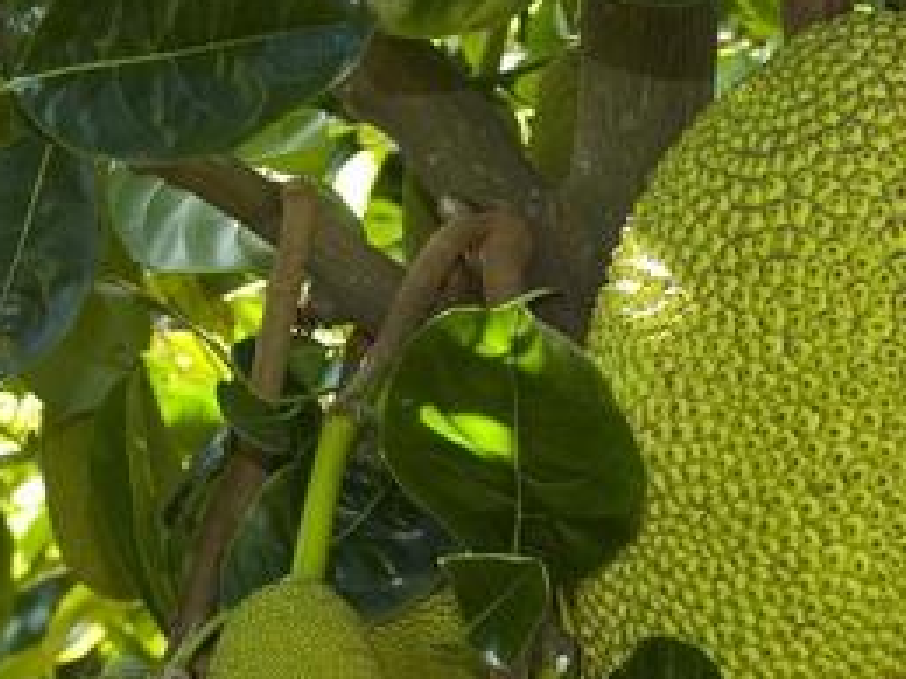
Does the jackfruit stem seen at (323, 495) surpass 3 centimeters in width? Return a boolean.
false

